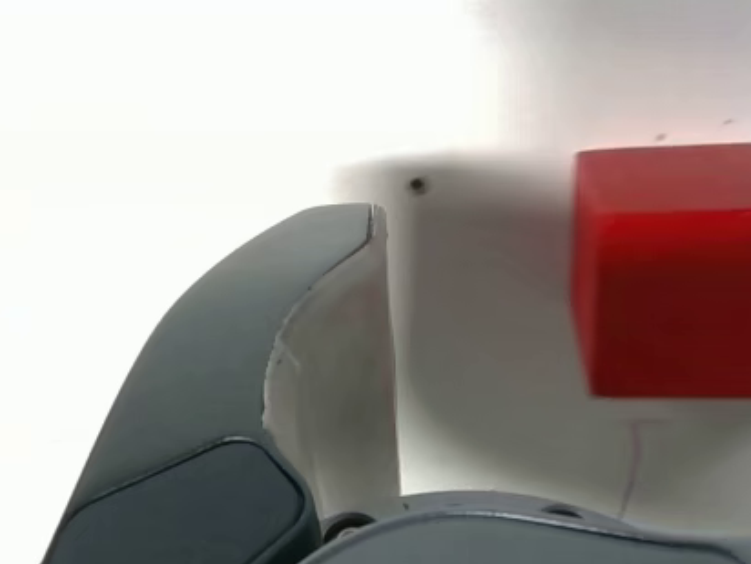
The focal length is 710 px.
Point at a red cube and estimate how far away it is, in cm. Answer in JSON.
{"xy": [699, 269], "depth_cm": 12.9}
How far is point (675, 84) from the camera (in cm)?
15.3
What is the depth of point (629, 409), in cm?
19.0
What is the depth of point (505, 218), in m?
0.172
